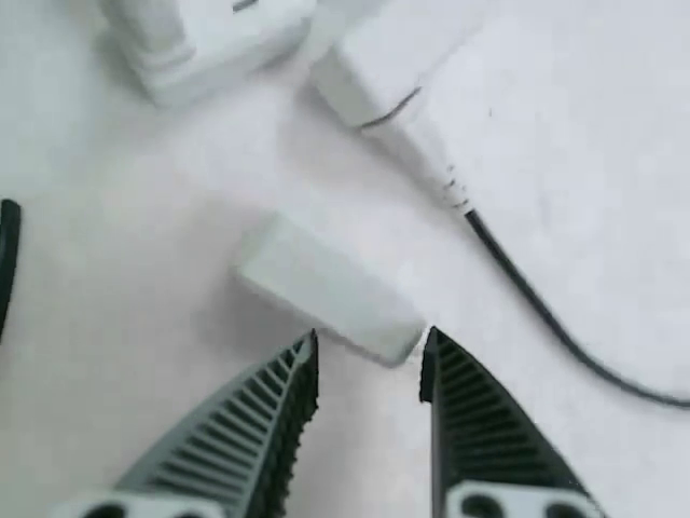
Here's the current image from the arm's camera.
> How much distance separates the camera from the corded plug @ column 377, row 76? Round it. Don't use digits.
Twelve centimetres.
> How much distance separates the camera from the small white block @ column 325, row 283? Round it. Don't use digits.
Fourteen centimetres.
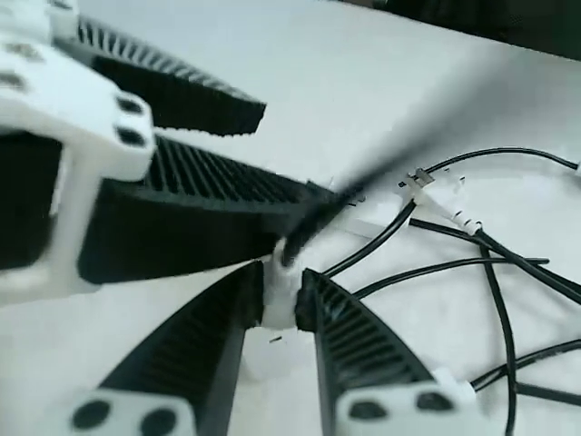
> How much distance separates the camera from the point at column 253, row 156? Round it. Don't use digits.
Thirty-one centimetres.
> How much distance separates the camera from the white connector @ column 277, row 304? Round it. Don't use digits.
Twelve centimetres.
